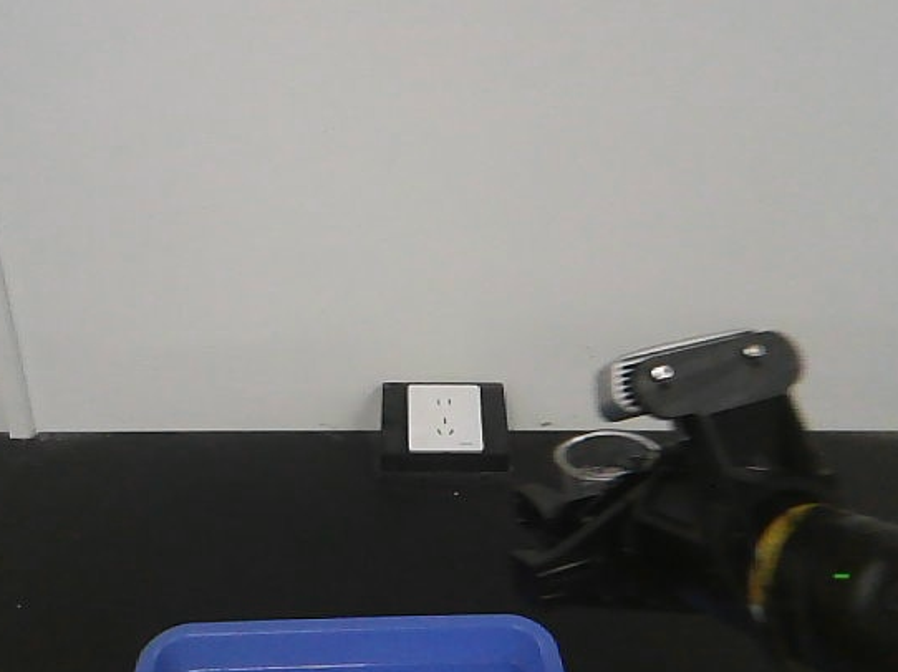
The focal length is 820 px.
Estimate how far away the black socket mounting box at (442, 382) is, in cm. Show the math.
True span ≈ 14.5 cm
Edges: (381, 384), (502, 381)
Apparent span = √((502 − 381)² + (384 − 381)²) = 121 px
Distance from the camera = focal length × true span ÷ apparent span = 820 × 14.5 ÷ 121 = 98.3 cm
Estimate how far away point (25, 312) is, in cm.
94.7
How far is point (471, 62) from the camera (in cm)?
82.9
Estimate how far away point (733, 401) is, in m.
0.32
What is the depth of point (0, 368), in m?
0.97
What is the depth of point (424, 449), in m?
0.92
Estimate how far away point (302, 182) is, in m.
0.88
